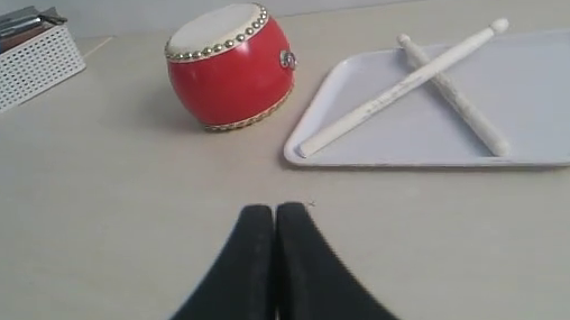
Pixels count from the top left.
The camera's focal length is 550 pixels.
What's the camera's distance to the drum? 57.1 centimetres
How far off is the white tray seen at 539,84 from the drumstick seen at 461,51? 7.3 centimetres
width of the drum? 13.6 centimetres
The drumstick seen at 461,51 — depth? 52.6 centimetres
